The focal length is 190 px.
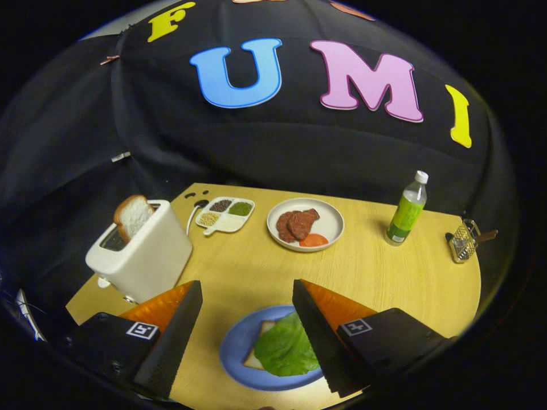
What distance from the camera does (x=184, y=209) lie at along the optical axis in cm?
60.4

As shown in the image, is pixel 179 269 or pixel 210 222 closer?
pixel 179 269

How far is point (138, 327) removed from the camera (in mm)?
51

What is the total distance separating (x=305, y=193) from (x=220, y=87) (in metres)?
0.54

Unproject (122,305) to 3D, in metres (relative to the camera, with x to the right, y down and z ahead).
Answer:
(-0.336, 0.265, 0.259)

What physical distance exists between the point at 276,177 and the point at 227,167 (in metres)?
0.21

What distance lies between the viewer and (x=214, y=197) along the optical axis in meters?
0.66

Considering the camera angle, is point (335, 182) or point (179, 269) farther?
point (335, 182)

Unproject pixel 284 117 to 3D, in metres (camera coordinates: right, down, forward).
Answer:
(0.043, -0.326, 0.549)

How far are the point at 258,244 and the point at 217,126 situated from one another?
1.678ft

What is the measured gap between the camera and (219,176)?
76.9cm

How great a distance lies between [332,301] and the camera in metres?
0.10

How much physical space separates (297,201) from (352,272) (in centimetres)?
29.4

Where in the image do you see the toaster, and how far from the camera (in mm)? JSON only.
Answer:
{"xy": [145, 257], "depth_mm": 255}

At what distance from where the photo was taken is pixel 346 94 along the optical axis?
0.45 meters

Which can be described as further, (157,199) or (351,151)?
(157,199)

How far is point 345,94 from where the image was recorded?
0.45 m

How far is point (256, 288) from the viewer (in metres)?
0.34
